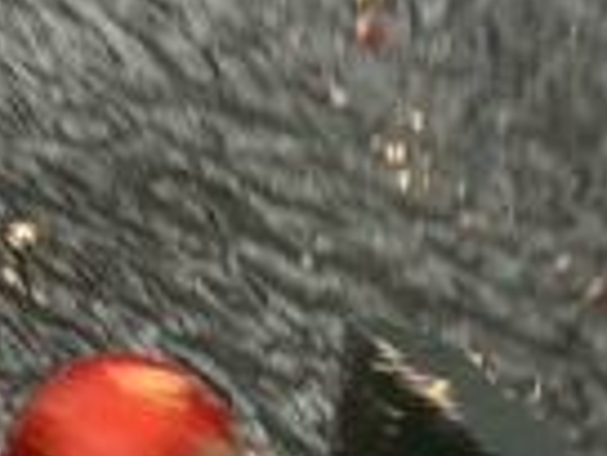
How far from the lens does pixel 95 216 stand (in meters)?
0.158

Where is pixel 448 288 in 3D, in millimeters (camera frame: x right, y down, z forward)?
(18, 8, 135)

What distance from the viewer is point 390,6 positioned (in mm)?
164

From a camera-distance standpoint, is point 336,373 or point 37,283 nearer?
point 336,373

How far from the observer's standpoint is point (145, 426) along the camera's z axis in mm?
92

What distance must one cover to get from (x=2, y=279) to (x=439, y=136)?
7.1 centimetres

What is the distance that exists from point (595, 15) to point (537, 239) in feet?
0.114

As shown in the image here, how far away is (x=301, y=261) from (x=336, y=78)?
0.108ft

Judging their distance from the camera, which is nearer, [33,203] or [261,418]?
[261,418]

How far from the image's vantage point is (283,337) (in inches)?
5.42

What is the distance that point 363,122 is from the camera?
0.156m

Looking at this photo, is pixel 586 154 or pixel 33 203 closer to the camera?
pixel 586 154

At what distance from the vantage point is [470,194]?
0.143 meters

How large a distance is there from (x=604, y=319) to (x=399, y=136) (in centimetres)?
4.2

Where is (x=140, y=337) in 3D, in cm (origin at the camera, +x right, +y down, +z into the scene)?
(-2.4, 1.6, 14.3)

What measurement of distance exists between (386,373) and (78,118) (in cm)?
9.6

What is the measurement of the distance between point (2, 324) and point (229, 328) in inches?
1.49

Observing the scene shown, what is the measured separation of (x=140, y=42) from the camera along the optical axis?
17.6 centimetres

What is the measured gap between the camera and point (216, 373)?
136 millimetres

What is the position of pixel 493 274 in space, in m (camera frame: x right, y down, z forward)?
(0.024, 0.007, 0.135)

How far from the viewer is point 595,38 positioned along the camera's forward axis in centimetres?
14.8
